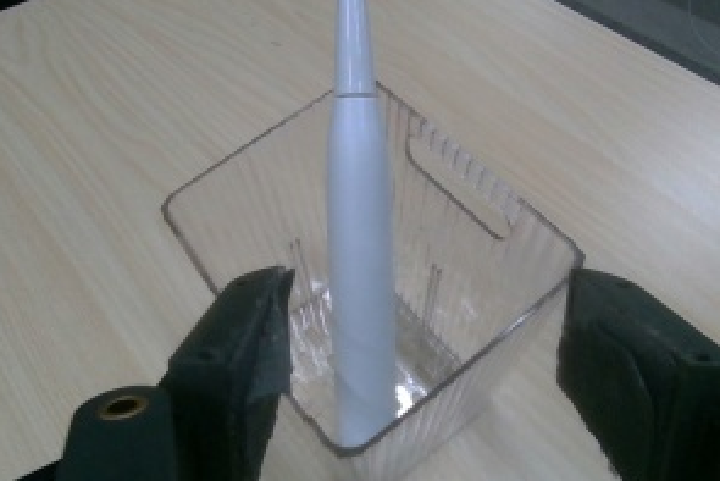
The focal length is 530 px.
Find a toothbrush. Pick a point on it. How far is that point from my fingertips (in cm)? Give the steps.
Where the fingertips would meet: at (419, 299), depth: about 11.2 cm
Toothbrush: at (357, 162), depth: about 18.8 cm
Forward = object depth - fingertip depth = 18.8 - 11.2 = 7.6 cm
Right of the fingertips: about -1.6 cm
Down from the fingertips: about -4.4 cm
Straight-line distance = sqrt(forward^2 + right^2 + down^2) = sqrt(7.6^2 + (-1.6)^2 + (-4.4)^2) = 8.9 cm
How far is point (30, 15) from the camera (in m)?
0.423
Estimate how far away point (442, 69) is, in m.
0.382
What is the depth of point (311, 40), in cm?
40.2
